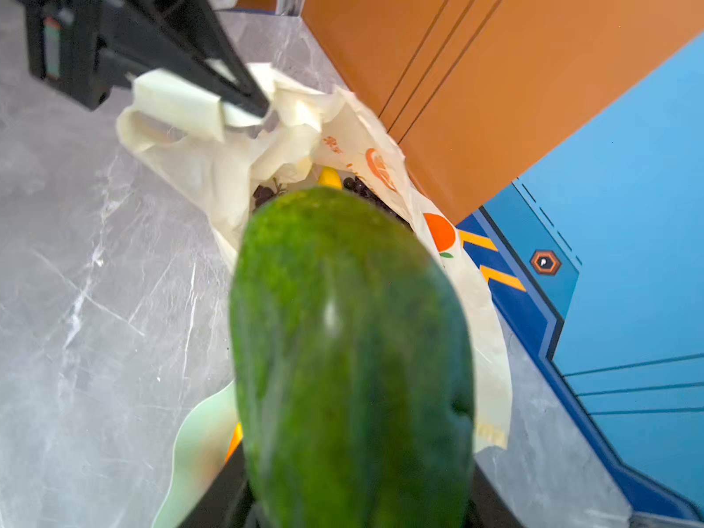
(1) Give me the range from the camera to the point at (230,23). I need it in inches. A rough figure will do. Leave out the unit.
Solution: 22
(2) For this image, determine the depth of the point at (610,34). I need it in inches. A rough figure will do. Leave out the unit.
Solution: 13
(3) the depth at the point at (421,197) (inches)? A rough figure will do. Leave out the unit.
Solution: 16
